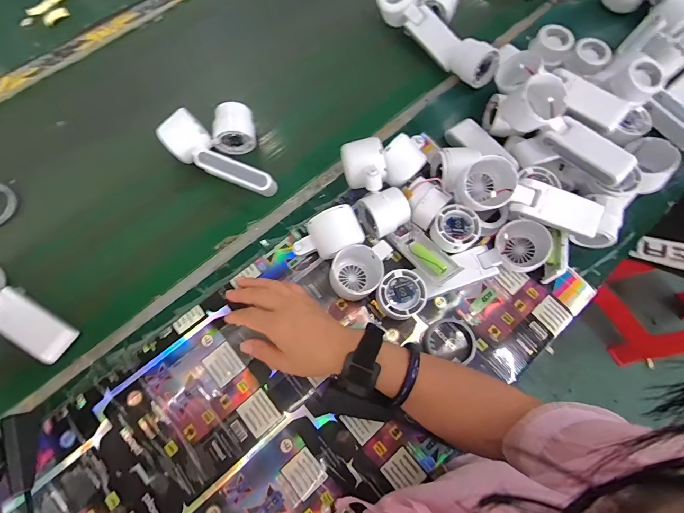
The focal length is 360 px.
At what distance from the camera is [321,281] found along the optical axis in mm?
447

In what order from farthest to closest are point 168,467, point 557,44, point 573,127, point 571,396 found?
point 571,396 → point 557,44 → point 573,127 → point 168,467

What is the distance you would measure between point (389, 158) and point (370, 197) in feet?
0.18

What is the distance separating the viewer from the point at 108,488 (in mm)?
370

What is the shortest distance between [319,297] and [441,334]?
155mm

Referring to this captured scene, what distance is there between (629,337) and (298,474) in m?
1.11

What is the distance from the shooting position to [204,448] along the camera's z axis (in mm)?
385

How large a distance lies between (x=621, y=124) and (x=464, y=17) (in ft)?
1.23

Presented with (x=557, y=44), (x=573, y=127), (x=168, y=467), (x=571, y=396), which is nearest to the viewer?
(x=168, y=467)

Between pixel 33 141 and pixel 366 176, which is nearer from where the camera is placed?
pixel 366 176

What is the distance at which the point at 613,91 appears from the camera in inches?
18.07

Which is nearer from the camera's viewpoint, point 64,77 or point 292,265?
point 292,265

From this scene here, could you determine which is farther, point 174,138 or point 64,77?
point 64,77

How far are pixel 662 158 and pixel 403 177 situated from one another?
0.33m

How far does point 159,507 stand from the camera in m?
0.37

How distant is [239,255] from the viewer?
1.474 feet

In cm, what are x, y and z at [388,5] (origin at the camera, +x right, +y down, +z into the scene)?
(7.3, -39.1, 55.4)

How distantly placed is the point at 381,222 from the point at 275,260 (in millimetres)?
140

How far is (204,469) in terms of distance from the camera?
37.8cm

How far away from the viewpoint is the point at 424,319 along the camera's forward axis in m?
0.44

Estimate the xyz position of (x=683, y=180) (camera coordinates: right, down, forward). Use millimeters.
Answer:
(463, -103, 481)

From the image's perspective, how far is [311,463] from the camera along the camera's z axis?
0.39m

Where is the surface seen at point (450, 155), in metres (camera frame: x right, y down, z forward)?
(0.135, -0.126, 0.443)
